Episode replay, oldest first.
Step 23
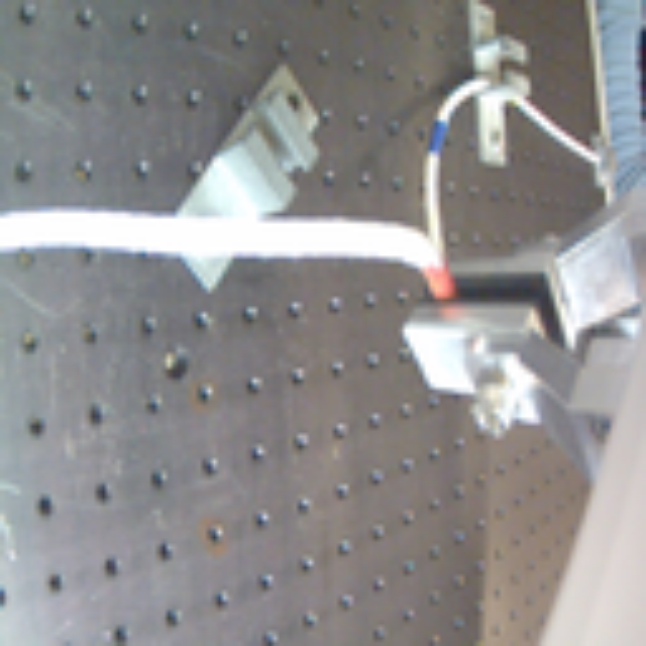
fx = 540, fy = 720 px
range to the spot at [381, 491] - 11.8 inches
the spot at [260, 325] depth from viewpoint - 9.9 inches
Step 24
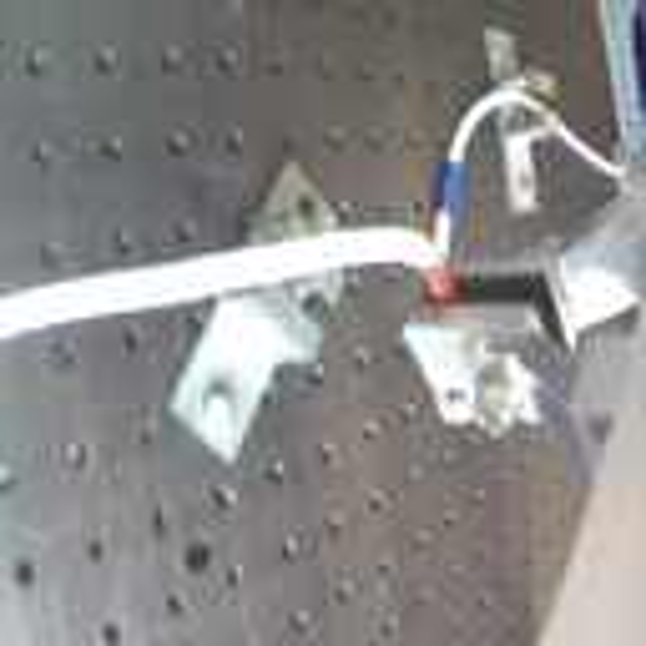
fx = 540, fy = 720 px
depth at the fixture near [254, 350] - 7.9 inches
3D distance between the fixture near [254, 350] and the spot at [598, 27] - 16.5 inches
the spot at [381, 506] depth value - 9.5 inches
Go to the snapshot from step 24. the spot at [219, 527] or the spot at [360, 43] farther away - the spot at [360, 43]
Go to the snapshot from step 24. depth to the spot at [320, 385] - 8.7 inches
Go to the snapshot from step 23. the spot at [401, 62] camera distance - 12.0 inches
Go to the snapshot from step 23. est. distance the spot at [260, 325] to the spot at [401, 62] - 5.9 inches
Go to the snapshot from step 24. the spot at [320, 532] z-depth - 8.7 inches
